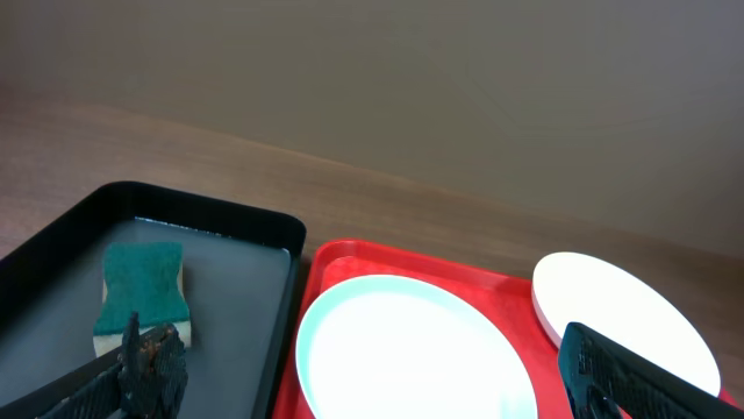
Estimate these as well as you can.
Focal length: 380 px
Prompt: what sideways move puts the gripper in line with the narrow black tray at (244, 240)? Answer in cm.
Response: 12.7 centimetres left

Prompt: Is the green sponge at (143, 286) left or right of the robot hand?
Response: Left

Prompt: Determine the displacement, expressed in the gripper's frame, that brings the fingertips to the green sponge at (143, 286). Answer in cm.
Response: 16.0 centimetres left, 9.1 centimetres down, 14.0 centimetres forward

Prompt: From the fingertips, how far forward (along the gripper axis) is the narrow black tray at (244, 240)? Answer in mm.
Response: About 253 millimetres

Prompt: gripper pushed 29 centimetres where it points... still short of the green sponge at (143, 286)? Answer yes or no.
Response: No

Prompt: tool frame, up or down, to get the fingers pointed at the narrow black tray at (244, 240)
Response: Down

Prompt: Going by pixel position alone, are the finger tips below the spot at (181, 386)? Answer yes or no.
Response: No

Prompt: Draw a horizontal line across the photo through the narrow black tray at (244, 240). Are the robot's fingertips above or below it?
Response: Below

